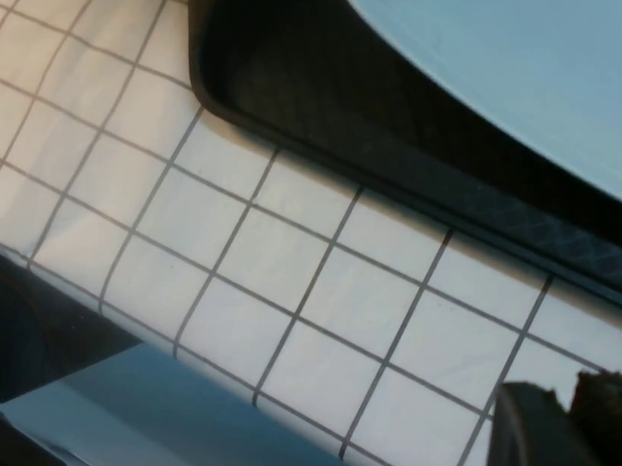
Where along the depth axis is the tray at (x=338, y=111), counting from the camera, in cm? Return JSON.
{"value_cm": 34.7}
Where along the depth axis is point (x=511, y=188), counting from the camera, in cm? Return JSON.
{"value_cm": 32.1}
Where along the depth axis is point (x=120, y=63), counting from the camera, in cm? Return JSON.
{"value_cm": 38.2}
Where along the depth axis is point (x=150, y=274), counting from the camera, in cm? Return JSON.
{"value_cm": 35.2}
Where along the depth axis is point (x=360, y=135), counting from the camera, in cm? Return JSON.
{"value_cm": 34.2}
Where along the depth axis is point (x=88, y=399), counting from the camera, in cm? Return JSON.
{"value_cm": 69.2}
